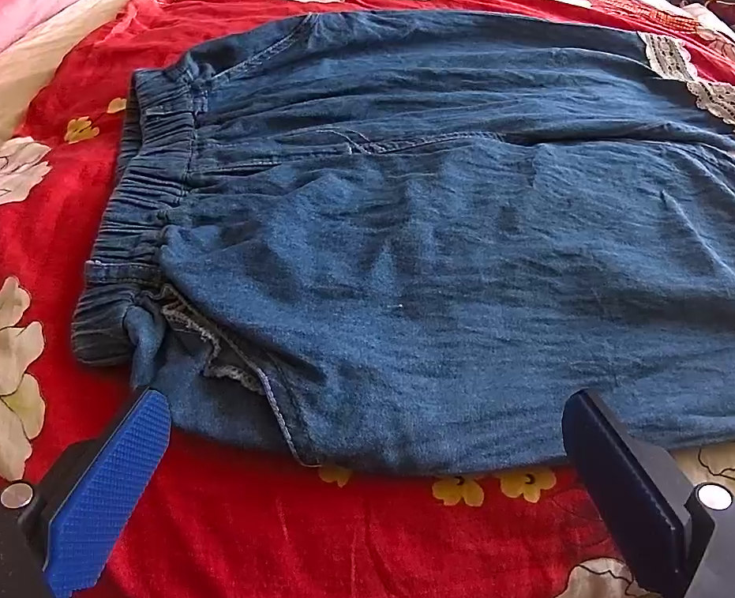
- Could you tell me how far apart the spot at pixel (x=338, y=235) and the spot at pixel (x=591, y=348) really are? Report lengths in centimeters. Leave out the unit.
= 12.3
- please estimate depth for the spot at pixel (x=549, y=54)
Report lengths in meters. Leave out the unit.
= 0.357
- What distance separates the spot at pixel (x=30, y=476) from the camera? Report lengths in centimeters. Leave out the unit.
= 15.4
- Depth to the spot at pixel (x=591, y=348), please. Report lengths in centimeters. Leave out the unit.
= 19.6
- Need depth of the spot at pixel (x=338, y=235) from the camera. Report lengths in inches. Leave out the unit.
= 8.4
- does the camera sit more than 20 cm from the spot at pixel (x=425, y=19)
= Yes.
